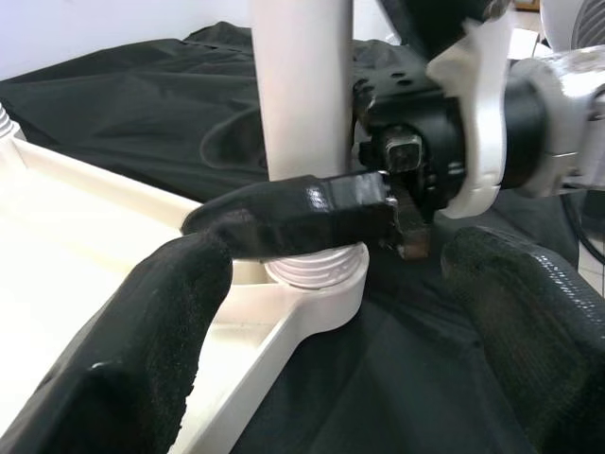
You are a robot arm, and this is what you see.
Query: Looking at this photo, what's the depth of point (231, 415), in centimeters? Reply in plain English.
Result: Point (231, 415) is at a depth of 14.8cm.
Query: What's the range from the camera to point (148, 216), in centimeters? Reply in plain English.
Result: From where the picture was taken, point (148, 216) is about 24.7cm away.
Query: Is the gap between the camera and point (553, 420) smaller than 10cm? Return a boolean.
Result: True
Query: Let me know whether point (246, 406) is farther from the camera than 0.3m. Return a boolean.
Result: False
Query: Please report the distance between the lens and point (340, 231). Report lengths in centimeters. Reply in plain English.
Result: The camera sees point (340, 231) at a depth of 13.1cm.
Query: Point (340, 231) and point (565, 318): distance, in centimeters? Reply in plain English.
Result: distance from point (340, 231) to point (565, 318) is roughly 7.7cm
